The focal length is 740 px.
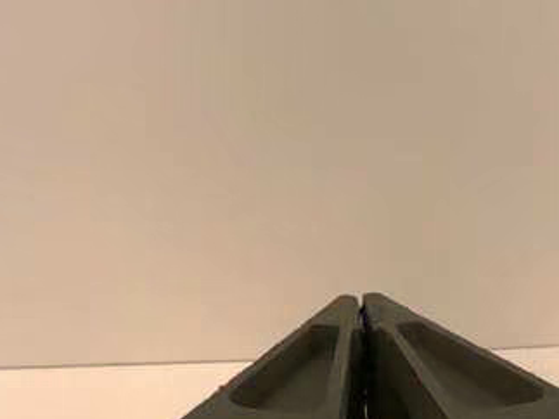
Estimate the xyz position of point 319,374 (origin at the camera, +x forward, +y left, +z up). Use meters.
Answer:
(0.100, -0.006, -0.022)

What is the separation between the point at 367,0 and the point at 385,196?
159 mm

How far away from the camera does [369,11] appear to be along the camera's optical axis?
1.774 feet

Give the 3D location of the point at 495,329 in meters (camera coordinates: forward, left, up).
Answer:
(0.649, -0.194, -0.107)

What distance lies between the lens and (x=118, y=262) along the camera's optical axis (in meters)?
0.66

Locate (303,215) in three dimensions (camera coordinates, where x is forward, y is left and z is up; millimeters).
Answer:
(617, -21, -5)

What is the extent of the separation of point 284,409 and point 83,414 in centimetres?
61.6

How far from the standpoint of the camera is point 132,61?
22.56 inches

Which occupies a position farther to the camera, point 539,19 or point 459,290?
point 459,290

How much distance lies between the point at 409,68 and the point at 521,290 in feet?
0.73

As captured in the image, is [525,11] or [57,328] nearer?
[525,11]

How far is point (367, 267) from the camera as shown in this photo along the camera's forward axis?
0.63 meters

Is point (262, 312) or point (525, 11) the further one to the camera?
point (262, 312)

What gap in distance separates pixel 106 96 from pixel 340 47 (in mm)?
188

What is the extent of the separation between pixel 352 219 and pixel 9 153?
0.949 ft

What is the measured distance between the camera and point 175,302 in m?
0.67

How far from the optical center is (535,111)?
1.847 ft

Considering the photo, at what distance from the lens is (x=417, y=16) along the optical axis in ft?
1.77

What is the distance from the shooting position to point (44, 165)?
62.0cm

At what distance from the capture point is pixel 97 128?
0.60m

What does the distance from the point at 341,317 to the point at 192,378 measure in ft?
1.91
